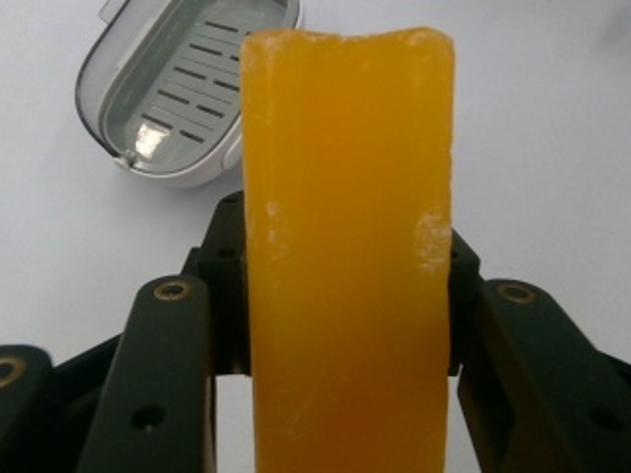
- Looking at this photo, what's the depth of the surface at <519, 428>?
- 6.1 cm.
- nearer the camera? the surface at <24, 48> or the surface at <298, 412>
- The surface at <298, 412>.
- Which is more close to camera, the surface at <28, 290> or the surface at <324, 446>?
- The surface at <324, 446>.
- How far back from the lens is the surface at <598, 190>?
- 24.5 cm.
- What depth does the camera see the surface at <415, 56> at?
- 7.0 cm.
